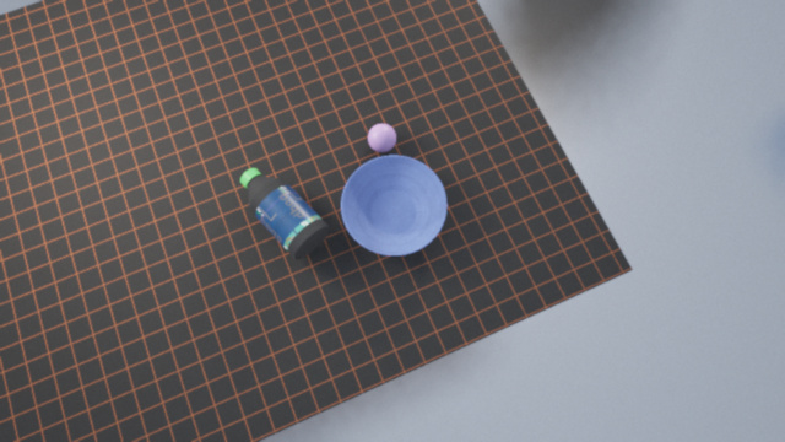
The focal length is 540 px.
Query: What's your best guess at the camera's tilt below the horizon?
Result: ~73 deg
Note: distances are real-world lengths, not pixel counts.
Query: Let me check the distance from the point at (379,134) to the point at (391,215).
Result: ~12.0 centimetres
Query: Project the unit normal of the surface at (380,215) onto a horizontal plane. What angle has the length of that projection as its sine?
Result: ~0 deg
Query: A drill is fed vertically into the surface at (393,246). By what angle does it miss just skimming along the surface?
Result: ~47 deg
